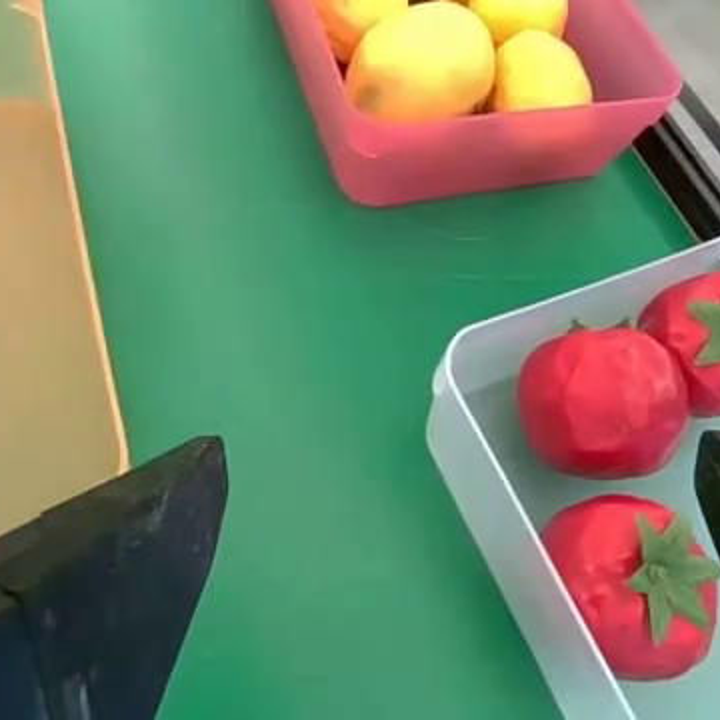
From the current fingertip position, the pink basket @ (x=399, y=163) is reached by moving zero inches left, one inch up and nine inches forward.
